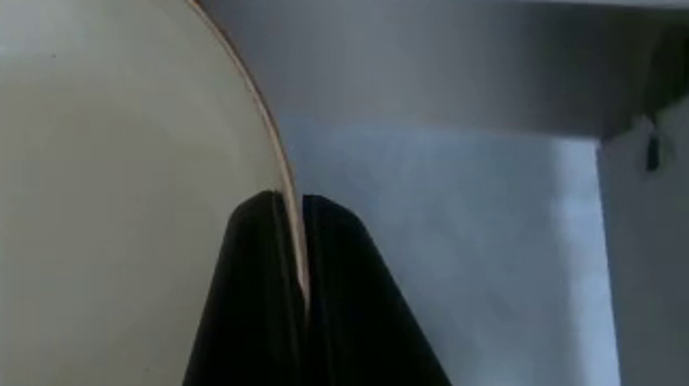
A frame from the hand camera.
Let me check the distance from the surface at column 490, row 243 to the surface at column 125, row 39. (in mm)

625 mm.

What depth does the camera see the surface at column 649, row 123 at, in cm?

53 cm.

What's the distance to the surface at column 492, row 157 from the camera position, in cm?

74 cm.

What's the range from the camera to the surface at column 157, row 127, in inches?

6 in.

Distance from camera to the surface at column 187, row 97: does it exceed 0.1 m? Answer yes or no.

Yes.

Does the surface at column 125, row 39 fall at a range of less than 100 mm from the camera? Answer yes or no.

No.

